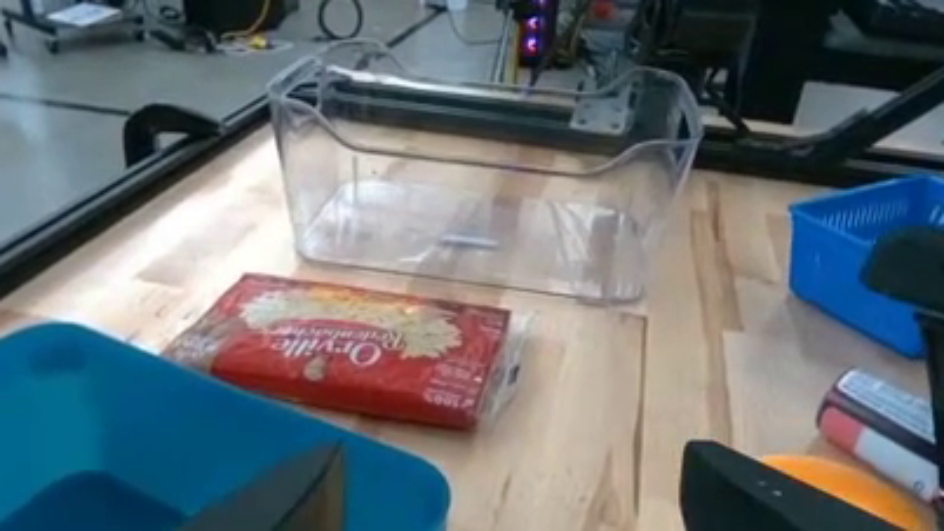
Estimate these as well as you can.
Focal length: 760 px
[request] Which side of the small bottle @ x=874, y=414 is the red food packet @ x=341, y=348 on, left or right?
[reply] Left.
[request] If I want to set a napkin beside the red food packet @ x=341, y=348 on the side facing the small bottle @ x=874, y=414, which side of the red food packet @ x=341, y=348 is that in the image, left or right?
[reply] Right.
